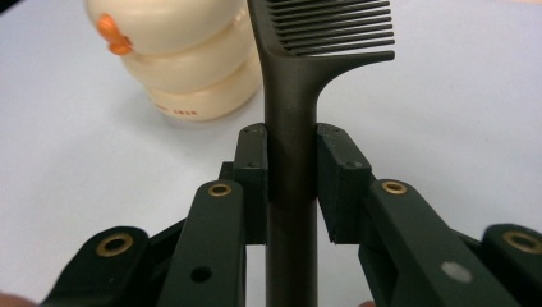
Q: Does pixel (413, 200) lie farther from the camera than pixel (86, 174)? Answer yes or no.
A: No
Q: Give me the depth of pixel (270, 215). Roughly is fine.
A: Approx. 9 cm
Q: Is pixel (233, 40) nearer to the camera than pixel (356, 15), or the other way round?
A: Pixel (356, 15)
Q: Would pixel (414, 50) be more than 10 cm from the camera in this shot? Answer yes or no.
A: Yes
